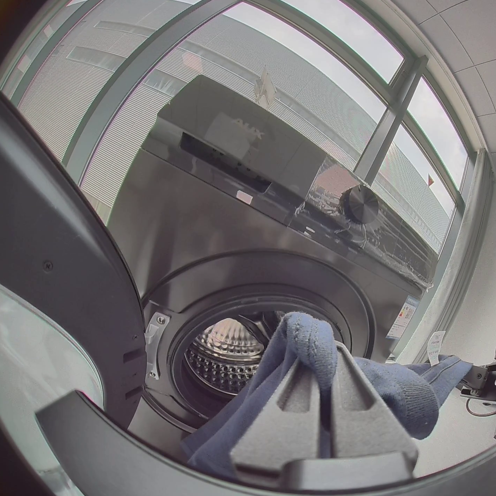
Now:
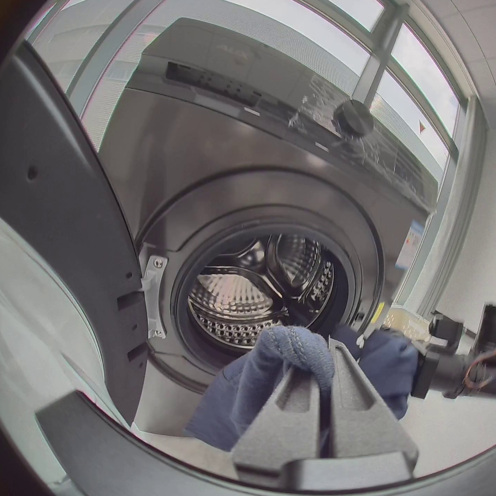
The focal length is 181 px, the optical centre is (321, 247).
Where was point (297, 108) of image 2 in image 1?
[304, 196]
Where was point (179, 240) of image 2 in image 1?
[183, 304]
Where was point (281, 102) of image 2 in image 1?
[290, 190]
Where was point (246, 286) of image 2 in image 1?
[239, 330]
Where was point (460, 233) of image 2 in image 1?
[462, 286]
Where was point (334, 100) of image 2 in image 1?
[341, 186]
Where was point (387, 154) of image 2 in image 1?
[388, 237]
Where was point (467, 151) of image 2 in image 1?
[473, 204]
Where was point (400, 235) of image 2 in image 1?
[393, 310]
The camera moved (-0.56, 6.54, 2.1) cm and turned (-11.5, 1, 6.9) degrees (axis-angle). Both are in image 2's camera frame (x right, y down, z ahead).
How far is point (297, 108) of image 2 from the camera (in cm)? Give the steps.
Same point in image 1: (304, 196)
Lens distortion: too large to triangulate
Estimated depth ≈ 18.5 cm
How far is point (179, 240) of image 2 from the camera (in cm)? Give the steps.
Same point in image 1: (183, 304)
Lens distortion: too large to triangulate
Estimated depth ≈ 18.6 cm
